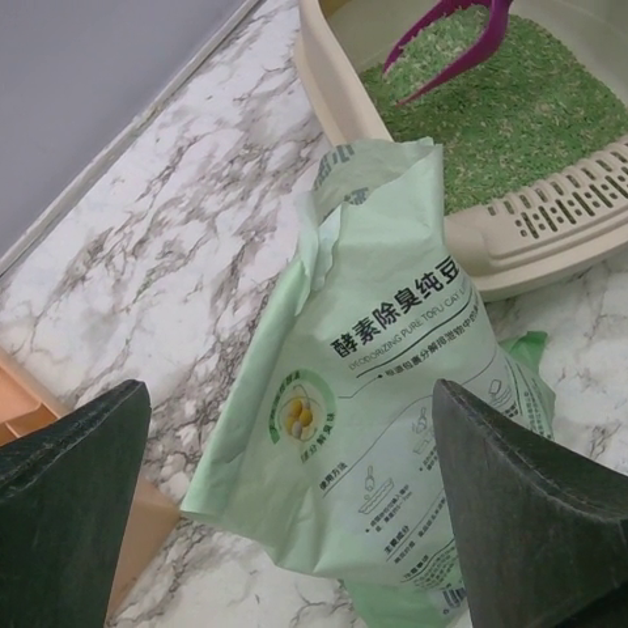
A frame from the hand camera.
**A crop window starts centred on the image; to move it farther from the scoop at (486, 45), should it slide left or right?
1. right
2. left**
2

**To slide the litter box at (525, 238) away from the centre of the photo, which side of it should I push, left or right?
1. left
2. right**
1

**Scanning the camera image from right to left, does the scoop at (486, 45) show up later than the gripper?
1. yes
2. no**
2

